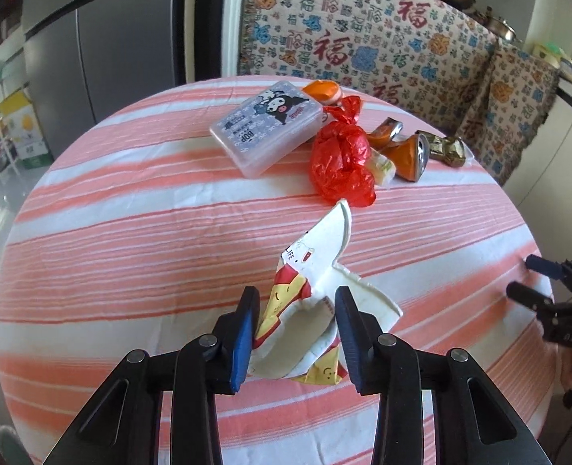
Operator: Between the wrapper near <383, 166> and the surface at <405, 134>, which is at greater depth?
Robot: The surface at <405, 134>.
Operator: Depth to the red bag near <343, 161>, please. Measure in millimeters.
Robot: 187mm.
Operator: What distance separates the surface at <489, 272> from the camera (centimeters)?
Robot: 17.3cm.
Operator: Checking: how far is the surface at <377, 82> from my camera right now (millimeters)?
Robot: 716mm.
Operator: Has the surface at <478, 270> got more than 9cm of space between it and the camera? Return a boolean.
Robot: True
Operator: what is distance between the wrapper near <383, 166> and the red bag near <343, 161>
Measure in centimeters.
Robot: 4.5cm.
